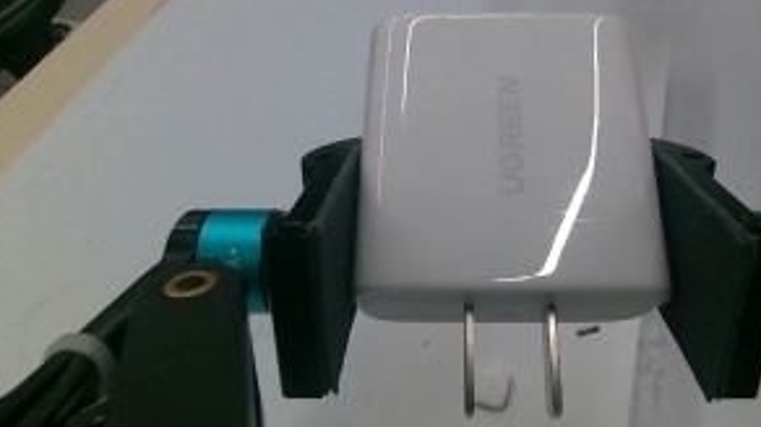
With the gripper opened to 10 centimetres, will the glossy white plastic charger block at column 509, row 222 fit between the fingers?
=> yes
